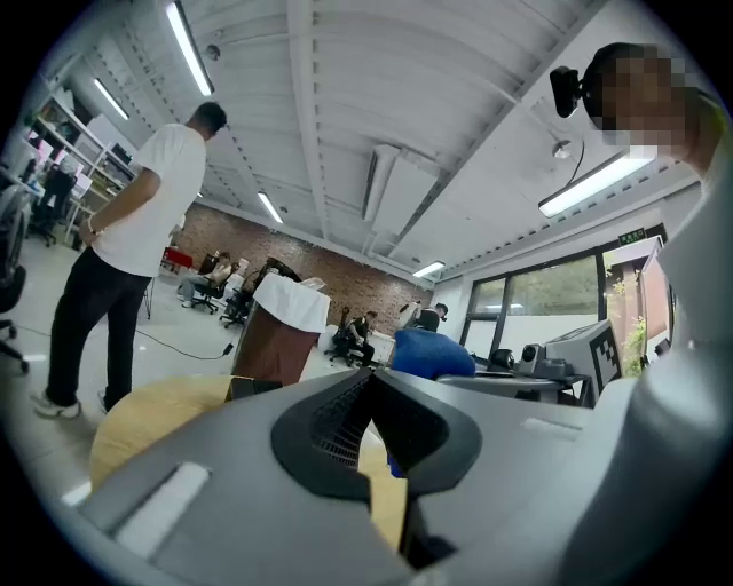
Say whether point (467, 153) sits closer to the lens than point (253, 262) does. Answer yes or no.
Yes.

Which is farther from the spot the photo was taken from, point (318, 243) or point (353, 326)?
Point (318, 243).

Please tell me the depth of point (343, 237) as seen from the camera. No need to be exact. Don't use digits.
Four hundred forty-six centimetres.

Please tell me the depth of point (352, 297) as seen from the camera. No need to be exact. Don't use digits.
Four hundred forty-one centimetres.

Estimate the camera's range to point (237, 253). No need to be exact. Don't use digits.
Four hundred centimetres.

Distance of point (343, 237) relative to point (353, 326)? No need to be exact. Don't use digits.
Two hundred forty centimetres.

